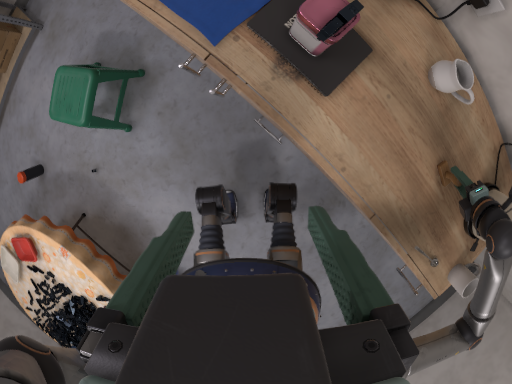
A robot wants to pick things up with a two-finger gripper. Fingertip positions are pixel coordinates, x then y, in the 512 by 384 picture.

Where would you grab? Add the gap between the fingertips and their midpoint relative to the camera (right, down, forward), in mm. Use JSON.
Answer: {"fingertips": [[450, 55], [457, 95]], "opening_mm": 86, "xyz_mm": [413, -243, 344]}

